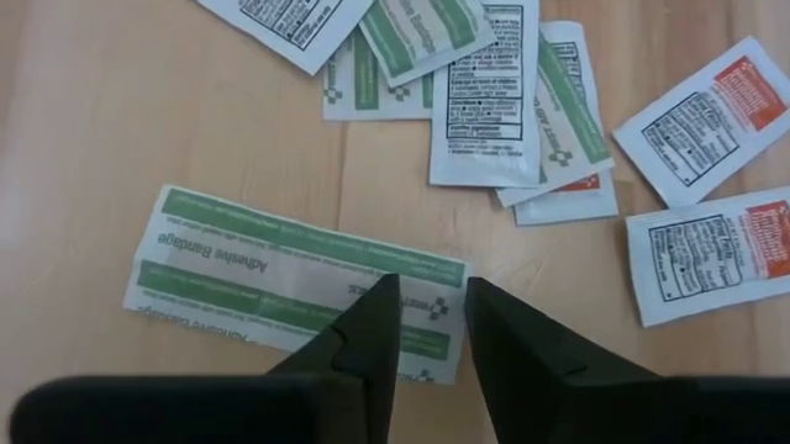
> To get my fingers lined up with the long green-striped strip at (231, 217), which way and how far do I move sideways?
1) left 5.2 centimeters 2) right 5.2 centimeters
1) left 5.2 centimeters
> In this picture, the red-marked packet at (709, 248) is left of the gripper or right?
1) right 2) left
1) right
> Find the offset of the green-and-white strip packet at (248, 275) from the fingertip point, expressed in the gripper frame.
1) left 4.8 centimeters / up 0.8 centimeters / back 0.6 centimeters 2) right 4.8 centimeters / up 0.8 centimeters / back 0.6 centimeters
1) left 4.8 centimeters / up 0.8 centimeters / back 0.6 centimeters
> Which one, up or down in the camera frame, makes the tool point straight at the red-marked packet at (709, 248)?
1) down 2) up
2) up
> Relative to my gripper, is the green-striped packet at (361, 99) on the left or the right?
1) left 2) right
1) left
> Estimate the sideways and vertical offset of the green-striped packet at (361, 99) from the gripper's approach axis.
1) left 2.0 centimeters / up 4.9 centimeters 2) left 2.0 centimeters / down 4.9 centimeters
1) left 2.0 centimeters / up 4.9 centimeters
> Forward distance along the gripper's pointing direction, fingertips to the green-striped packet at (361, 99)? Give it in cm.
1.6 centimeters.
